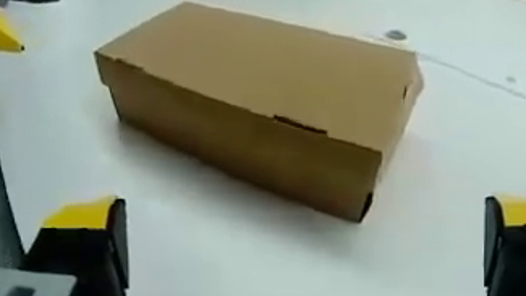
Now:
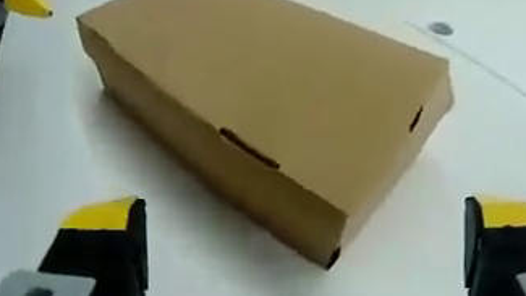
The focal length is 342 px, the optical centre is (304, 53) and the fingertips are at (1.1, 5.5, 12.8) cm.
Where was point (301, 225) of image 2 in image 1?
[338, 182]
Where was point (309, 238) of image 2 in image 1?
[341, 198]
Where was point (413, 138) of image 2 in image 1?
[404, 108]
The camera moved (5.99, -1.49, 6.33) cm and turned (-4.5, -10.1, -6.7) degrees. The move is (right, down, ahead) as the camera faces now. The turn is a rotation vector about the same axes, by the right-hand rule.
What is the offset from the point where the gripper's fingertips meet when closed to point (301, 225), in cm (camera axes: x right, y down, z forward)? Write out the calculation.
Same point in image 1: (338, 182)
Lens distortion: large, but it mostly cancels out here
Corrected for the turn = (338, 182) rotated by (4.5, 10.1, 6.7) degrees = (385, 162)
Parallax in x = 385 - 301 = 84 px
Pixels from centre = 385 - 304 = 81 px
Depth = (focal length * move right - pixels from centre * move ahead) / parallax = (342 * 5.99 - 81 * 6.33) / 84 = (2048.58 - 512.73) / 84 = 1535.85 / 84 = 18.3 cm
Right of the camera: about -0.1 cm
Down from the camera: about 10.1 cm
Offset = (right, down, depth) - fingertips = (-0.1, 10.1, 18.3) - (1.1, 5.5, 12.8) = (-1.2, 4.6, 5.5) cm
If I closed now, would that point be between the fingertips? no
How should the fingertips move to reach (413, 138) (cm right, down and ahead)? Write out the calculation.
Same point in image 1: (404, 108)
Lens distortion: small
Corrected for the turn = (404, 108) rotated by (4.5, 10.1, 6.7) degrees = (466, 99)
Parallax in x = 466 - 413 = 53 px
Pixels from centre = 466 - 304 = 162 px
Depth = (focal length * move right - pixels from centre * move ahead) / parallax = (342 * 5.99 - 162 * 6.33) / 53 = (2048.58 - 1025.46) / 53 = 1023.12 / 53 = 19.3 cm
Right of the camera: about 6.5 cm
Down from the camera: about 5.1 cm
Offset = (right, down, depth) - fingertips = (6.5, 5.1, 19.3) - (1.1, 5.5, 12.8) = (5.4, -0.4, 6.5) cm
If I closed now, would that point be between the fingertips? no
